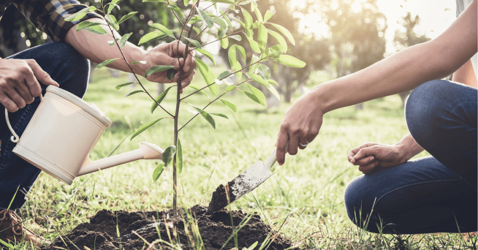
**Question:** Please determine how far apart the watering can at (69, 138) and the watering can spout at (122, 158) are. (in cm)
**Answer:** 12.1 cm

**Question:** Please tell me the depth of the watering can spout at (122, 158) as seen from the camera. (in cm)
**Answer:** 89.8 cm

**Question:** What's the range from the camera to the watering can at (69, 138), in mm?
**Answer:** 858 mm

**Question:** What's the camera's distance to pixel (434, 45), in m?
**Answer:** 0.793 m

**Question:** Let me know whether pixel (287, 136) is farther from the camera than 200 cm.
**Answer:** No

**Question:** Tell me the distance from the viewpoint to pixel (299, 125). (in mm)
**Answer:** 836 mm

